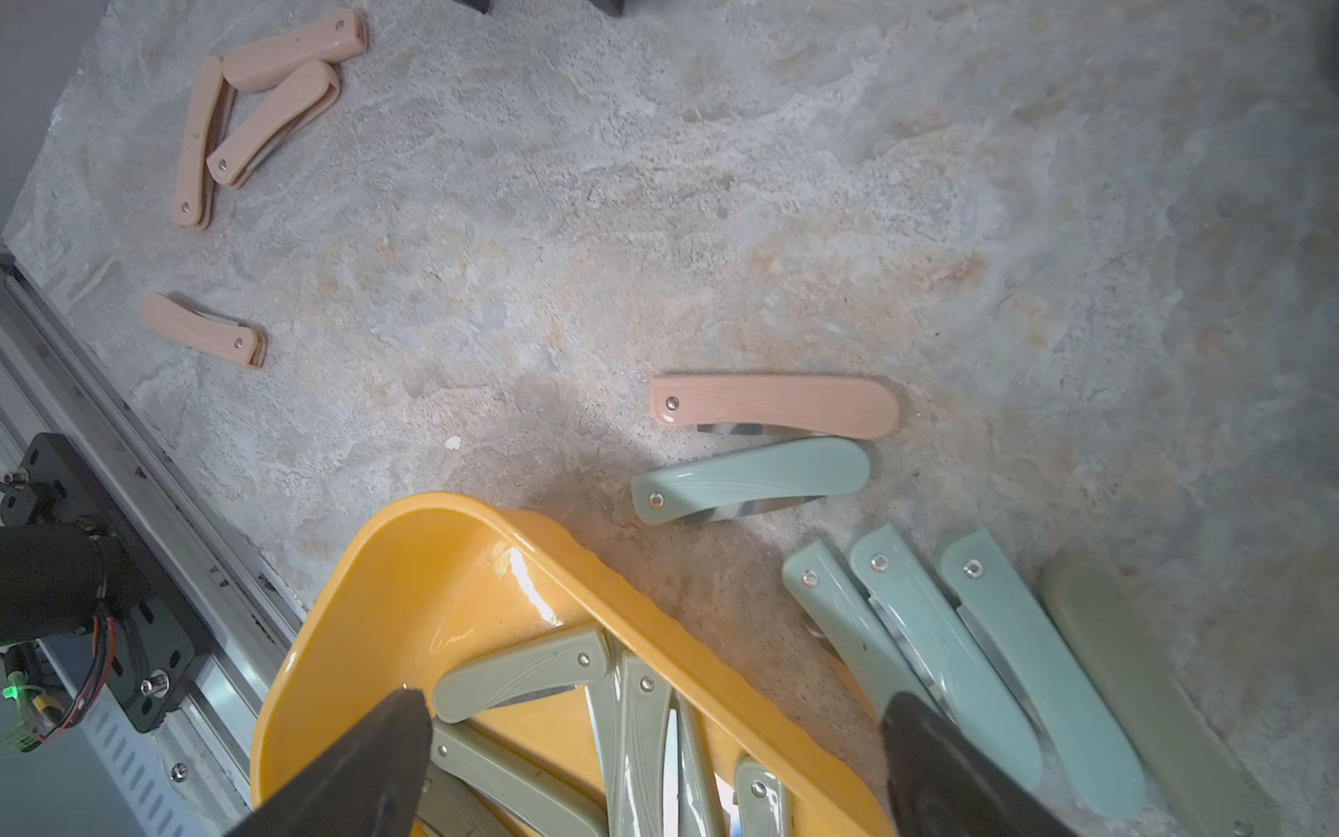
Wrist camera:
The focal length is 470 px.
What is the distance between the teal knife at (747, 483) and the peach knife at (775, 406), measured point to point? Answer: roughly 3.2 cm
Determine the length of the peach knife at (775, 406). Answer: I'd put the peach knife at (775, 406) at 10.2 cm.
How long is the teal knife at (747, 483) in reality? Answer: It's 9.9 cm long.
